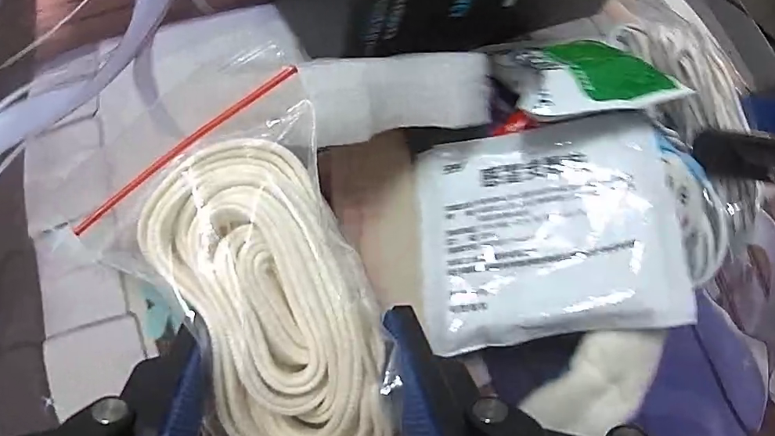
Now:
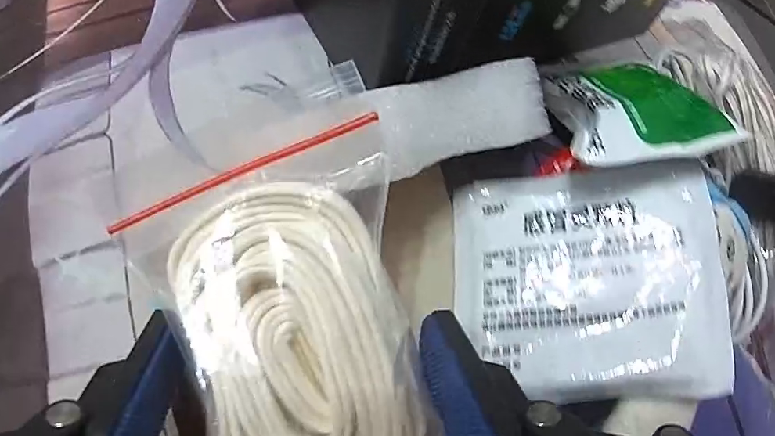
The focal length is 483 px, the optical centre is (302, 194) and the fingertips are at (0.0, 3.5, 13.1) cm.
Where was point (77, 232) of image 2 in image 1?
[69, 204]
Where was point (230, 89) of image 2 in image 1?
[208, 73]
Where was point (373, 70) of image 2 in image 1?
[335, 48]
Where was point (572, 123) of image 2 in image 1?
[521, 87]
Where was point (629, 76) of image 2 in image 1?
[580, 48]
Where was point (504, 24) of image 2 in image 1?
[454, 2]
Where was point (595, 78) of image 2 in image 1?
[546, 50]
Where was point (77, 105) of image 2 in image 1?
[68, 92]
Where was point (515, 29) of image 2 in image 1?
[465, 7]
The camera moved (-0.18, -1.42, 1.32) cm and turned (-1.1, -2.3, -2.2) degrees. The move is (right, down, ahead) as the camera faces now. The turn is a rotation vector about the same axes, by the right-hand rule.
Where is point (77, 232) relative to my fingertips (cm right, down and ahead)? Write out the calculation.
Match in image 1: (69, 204)
Lens distortion: large, but it mostly cancels out here
With the camera's turn undone = (69, 204) rotated by (1.1, 2.3, 2.2) degrees = (92, 186)
Shift in y = 186 - 232 = -46 px
Pixels from centre = 186 - 194 = -8 px
Depth = (focal length · move down - pixels from centre · move ahead) / shift = (483 · (-1.42) - (-8) · 1.32) / (-46) = (-685.86 - (-10.56)) / (-46) = -675.3 / (-46) = 14.7 cm
Right of the camera ≈ -7.5 cm
Down from the camera ≈ 1.2 cm
From the fingertips = (right, down, depth) - fingertips = (-7.5, 1.2, 14.7) - (0.0, 3.5, 13.1) = (-7.5, -2.3, 1.6) cm
Between the fingers? no
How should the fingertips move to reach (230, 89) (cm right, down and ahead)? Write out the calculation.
Match in image 1: (208, 73)
Lens distortion: too large to triangulate
Estimated depth ≈ 16.3 cm
Right of the camera = (x - centre x) · depth / focal length = (230 - 302) · 16.3 / 483 = -2.4 cm
Down from the camera = (y - centre y) · depth / focal length = (89 - 194) · 16.3 / 483 = -3.5 cm
From the fingertips = (right, down, depth) - fingertips = (-2.4, -3.5, 16.3) - (0.0, 3.5, 13.1) = (-2.4, -7.0, 3.2) cm
Between the fingers? no
